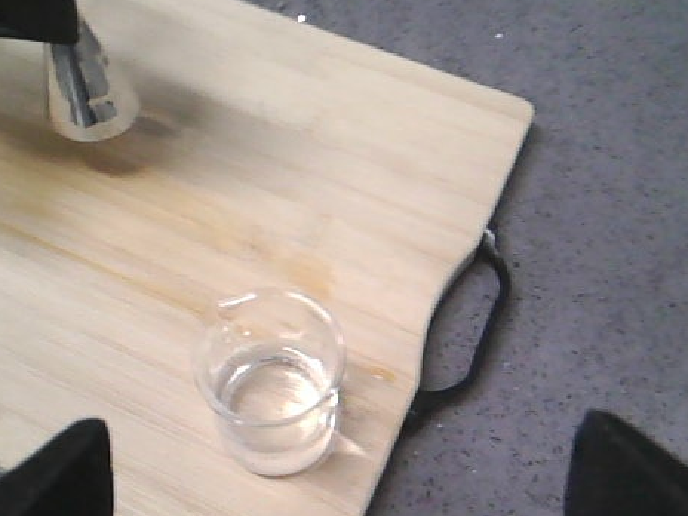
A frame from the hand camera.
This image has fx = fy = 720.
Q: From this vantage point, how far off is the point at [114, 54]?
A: 388 millimeters
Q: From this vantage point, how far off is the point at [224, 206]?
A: 337 millimeters
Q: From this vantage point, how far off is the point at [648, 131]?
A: 402 millimeters
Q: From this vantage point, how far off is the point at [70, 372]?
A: 287 millimeters
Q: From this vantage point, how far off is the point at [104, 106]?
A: 322 millimeters
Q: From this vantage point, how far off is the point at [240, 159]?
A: 353 millimeters
